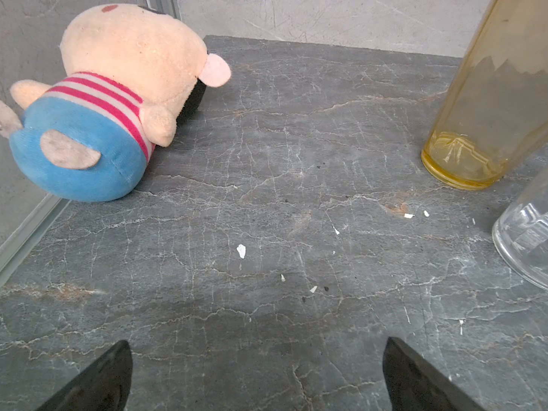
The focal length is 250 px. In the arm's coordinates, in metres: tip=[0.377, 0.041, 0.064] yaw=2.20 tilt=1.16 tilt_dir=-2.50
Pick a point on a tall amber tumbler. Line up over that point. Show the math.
Tall amber tumbler: at (540, 64)
Where the gripper would land: (258, 383)
Gap right in the picture ≈ 0.170 m
Gap up in the picture ≈ 0.136 m
Picture right, in the arm's axes = (cos(yaw), sin(yaw)) = (cos(2.20), sin(2.20)) = (-0.589, 0.808)
Picture up, in the arm's axes = (-sin(yaw), cos(yaw)) = (-0.808, -0.589)
Move = gap right · picture right + gap up · picture up = 0.170 · (-0.589, 0.808) + 0.136 · (-0.808, -0.589) = (-0.210, 0.057) m
New position = tip + move = (0.377, 0.041) + (-0.210, 0.057) = (0.167, 0.098) m
Length of the move = √((-0.210)² + 0.057²) = 0.218 m
Lined up already (within 0.02 m)? 0.218 ≥ 0.02, so no
